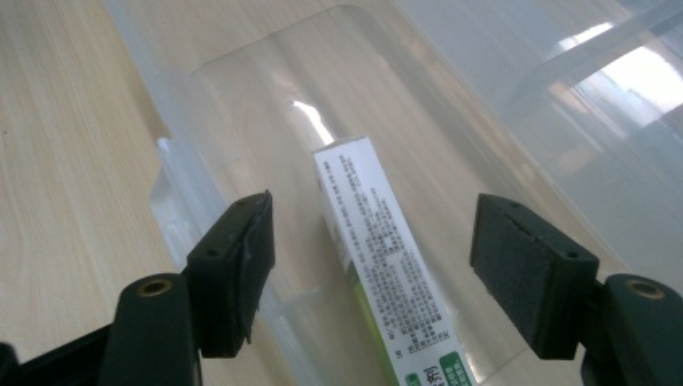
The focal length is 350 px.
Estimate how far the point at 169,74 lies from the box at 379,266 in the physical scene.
24.5 centimeters.

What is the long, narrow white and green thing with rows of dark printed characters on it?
It is a slim product box with printed text on its side.

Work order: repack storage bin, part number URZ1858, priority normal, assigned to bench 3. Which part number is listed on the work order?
The part number listed is URZ1858.

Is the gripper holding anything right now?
No, its jaws are open and not gripping anything.

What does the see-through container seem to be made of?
Clear plastic

